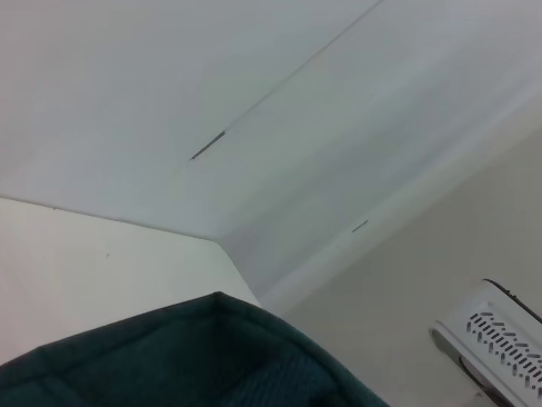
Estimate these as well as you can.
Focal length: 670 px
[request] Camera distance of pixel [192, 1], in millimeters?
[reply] Roughly 462 mm.
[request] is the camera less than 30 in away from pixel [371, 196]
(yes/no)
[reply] No
